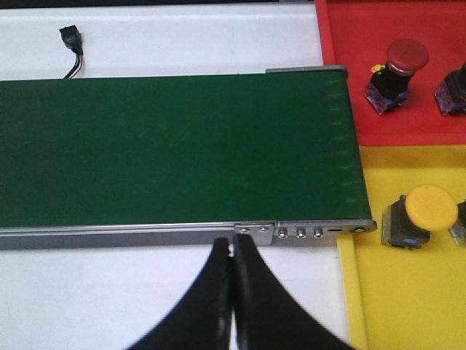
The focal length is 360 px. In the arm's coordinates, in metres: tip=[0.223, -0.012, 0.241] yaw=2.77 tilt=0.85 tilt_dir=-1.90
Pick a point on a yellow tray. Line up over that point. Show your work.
Yellow tray: pixel (406, 294)
Spot straight below the gripper: (253, 323)
Gap right in the image ≈ 0.137 m
Gap up in the image ≈ 0.021 m
Image right, in the arm's axes = (cos(yaw), sin(yaw)) = (cos(2.77), sin(2.77)) = (-0.932, 0.363)
Image up, in the arm's axes = (-sin(yaw), cos(yaw)) = (-0.363, -0.932)
Move = gap right · image right + gap up · image up = 0.137 · (-0.932, 0.363) + 0.021 · (-0.363, -0.932) = (-0.135, 0.030) m
Target = tip + move = (0.223, -0.012) + (-0.135, 0.030) = (0.088, 0.018) m
Length of the move = √((-0.135)² + 0.030²) = 0.138 m
Lined up to begin with (within 0.02 m)? 0.138 ≥ 0.02, so no
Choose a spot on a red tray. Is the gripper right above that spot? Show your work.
Red tray: pixel (358, 29)
Spot straight below the gripper: (253, 323)
Gap right in the image ≈ 0.149 m
Gap up in the image ≈ 0.340 m
Image right, in the arm's axes = (cos(yaw), sin(yaw)) = (cos(2.77), sin(2.77)) = (-0.932, 0.363)
Image up, in the arm's axes = (-sin(yaw), cos(yaw)) = (-0.363, -0.932)
Move = gap right · image right + gap up · image up = 0.149 · (-0.932, 0.363) + 0.340 · (-0.363, -0.932) = (-0.262, -0.263) m
Target = tip + move = (0.223, -0.012) + (-0.262, -0.263) = (-0.039, -0.275) m
Length of the move = √((-0.262)² + (-0.263)²) = 0.371 m
Lined up (within 0.02 m)? 0.371 ≥ 0.02, so no
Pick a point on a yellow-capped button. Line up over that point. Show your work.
Yellow-capped button: pixel (431, 207)
Spot straight below the gripper: (253, 323)
Gap right in the image ≈ 0.141 m
Gap up in the image ≈ 0.073 m
Image right, in the arm's axes = (cos(yaw), sin(yaw)) = (cos(2.77), sin(2.77)) = (-0.932, 0.363)
Image up, in the arm's axes = (-sin(yaw), cos(yaw)) = (-0.363, -0.932)
Move = gap right · image right + gap up · image up = 0.141 · (-0.932, 0.363) + 0.073 · (-0.363, -0.932) = (-0.158, -0.017) m
Target = tip + move = (0.223, -0.012) + (-0.158, -0.017) = (0.065, -0.029) m
Length of the move = √((-0.158)² + (-0.017)²) = 0.159 m
Lined up to begin with (within 0.02 m)? 0.159 ≥ 0.02, so no
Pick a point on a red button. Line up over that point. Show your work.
Red button: pixel (406, 54)
Spot straight below the gripper: (253, 323)
Gap right in the image ≈ 0.156 m
Gap up in the image ≈ 0.225 m
Image right, in the arm's axes = (cos(yaw), sin(yaw)) = (cos(2.77), sin(2.77)) = (-0.932, 0.363)
Image up, in the arm's axes = (-sin(yaw), cos(yaw)) = (-0.363, -0.932)
Move = gap right · image right + gap up · image up = 0.156 · (-0.932, 0.363) + 0.225 · (-0.363, -0.932) = (-0.227, -0.153) m
Target = tip + move = (0.223, -0.012) + (-0.227, -0.153) = (-0.004, -0.165) m
Length of the move = √((-0.227)² + (-0.153)²) = 0.274 m
Lined up to begin with (within 0.02 m)? 0.274 ≥ 0.02, so no
